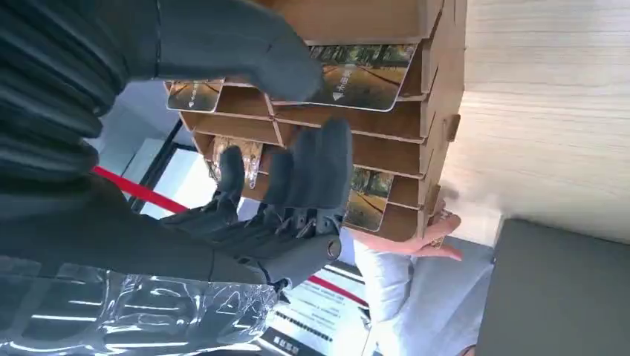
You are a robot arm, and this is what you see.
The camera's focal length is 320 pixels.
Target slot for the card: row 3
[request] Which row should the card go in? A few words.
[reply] Row 3
[request] Tell me how far into the scene the surface at column 401, row 76 sits, measured from the camera.
[reply] 13.8 centimeters
[request] I need to know if the surface at column 383, row 101 is closer than 34 centimeters to the camera. Yes or no?
[reply] yes
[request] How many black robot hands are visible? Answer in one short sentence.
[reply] There is one black robot hand.
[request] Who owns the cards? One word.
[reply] Unknown
[request] Of the surface at column 555, row 173 and the landscape card at column 363, row 74, which lies nearer to the camera?
[reply] the landscape card at column 363, row 74
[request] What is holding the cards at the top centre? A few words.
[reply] A brown slotted rack
